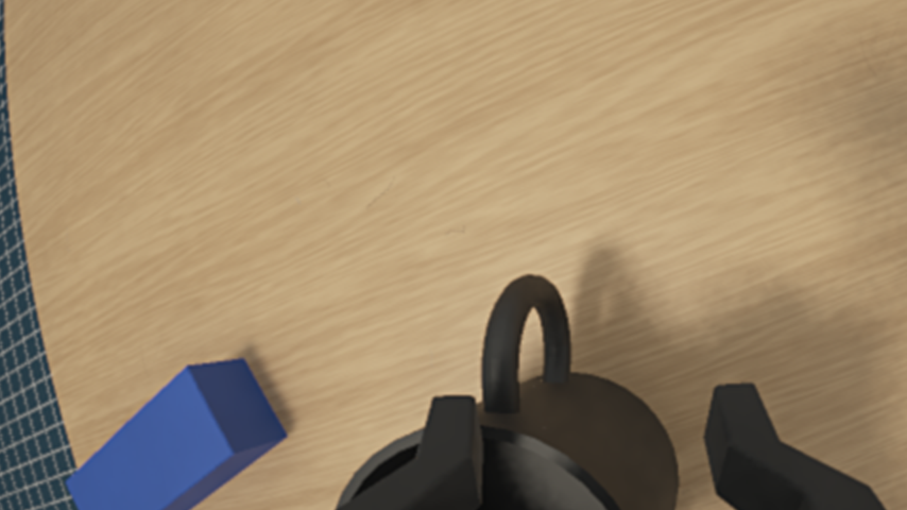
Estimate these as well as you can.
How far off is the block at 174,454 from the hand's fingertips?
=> 0.211 metres.
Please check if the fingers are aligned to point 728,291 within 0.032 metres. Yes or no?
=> No.
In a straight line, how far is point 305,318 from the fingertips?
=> 0.189 metres.
